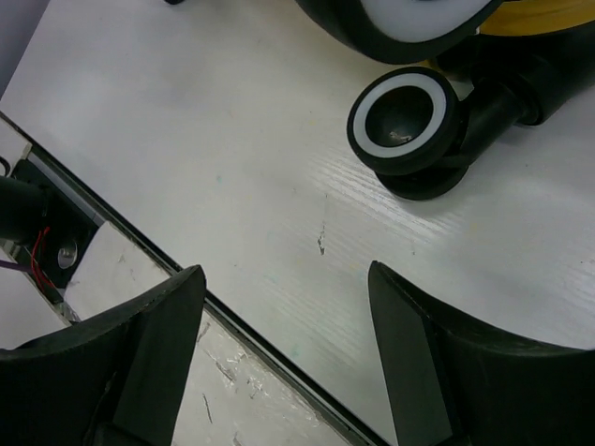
### Identify whichever of point (389, 198) and point (41, 130) lies farther from the camera. Reply in plain English.
Point (41, 130), I'd say.

### Give me the range from the camera to point (22, 252). Reply in plain English.
40.8cm from the camera.

### How far is point (557, 304) away from point (69, 215)? Reply in plain English.
It comes to 41.0cm.

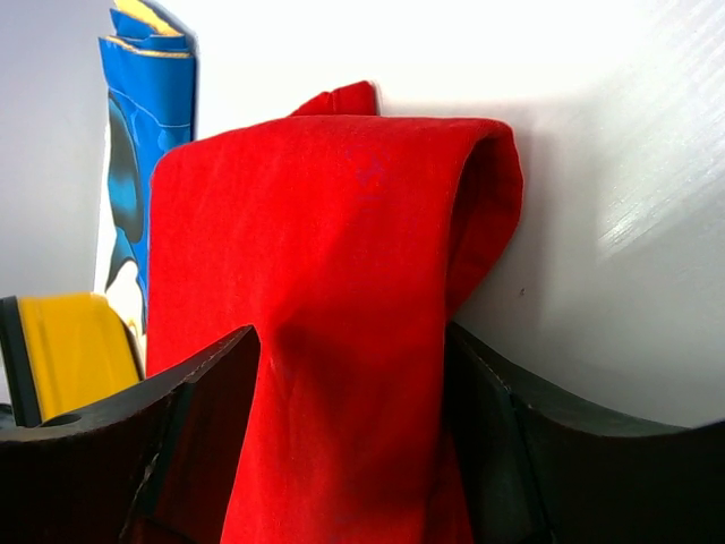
### Identify whichever of point (335, 16) and point (554, 451) lies farther from the camera. Reply in plain English.
Point (335, 16), I'd say.

### Give me the range from the camera to point (135, 81). Reply in plain English.
35.8cm from the camera.

### How far is point (335, 16) away from point (554, 451)? Reply in plain English.
It comes to 18.2cm.

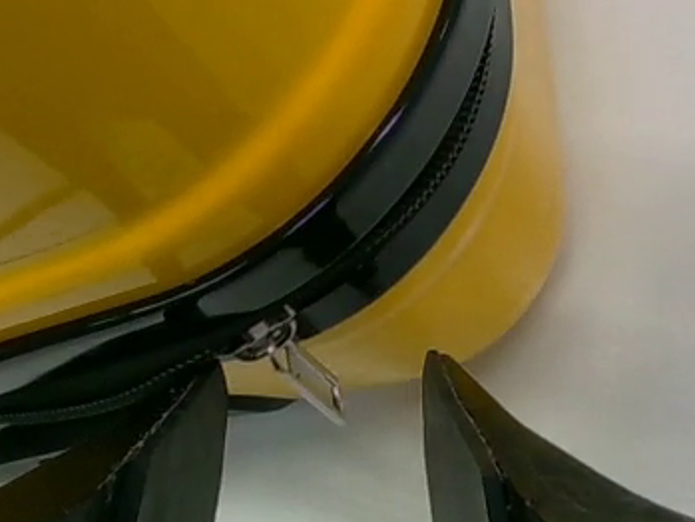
### Identify whichever of point (431, 208) and point (237, 421) lies farther from the camera. Reply in plain English.
Point (237, 421), I'd say.

### Give me the range from the camera to point (18, 305). Reply in plain English.
11.9cm from the camera.

### How far is point (339, 473) away from point (660, 142)? Reply in plain English.
It comes to 15.0cm.

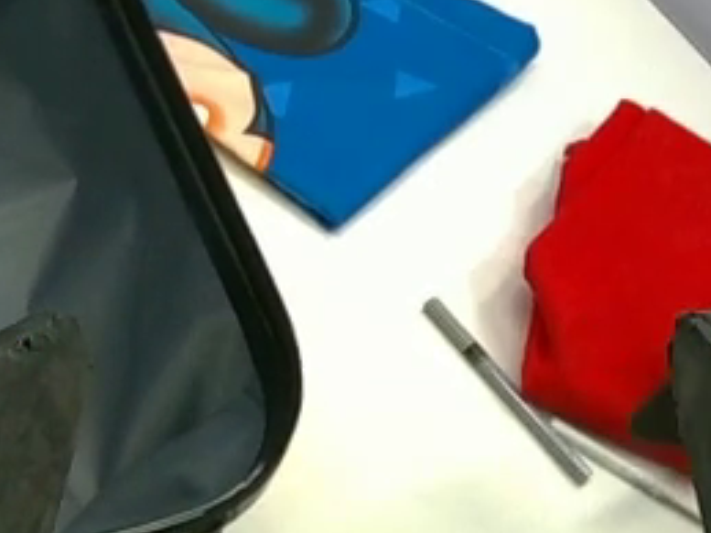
### Identify whichever of point (709, 416) and point (23, 295) lies farther from the camera. Reply in plain English.
Point (23, 295), I'd say.

### Give me the range from the camera to point (393, 31). Reply in plain English.
76.1cm from the camera.

### How far is point (687, 281) away from point (393, 31)? Reply in plain English.
It comes to 27.7cm.

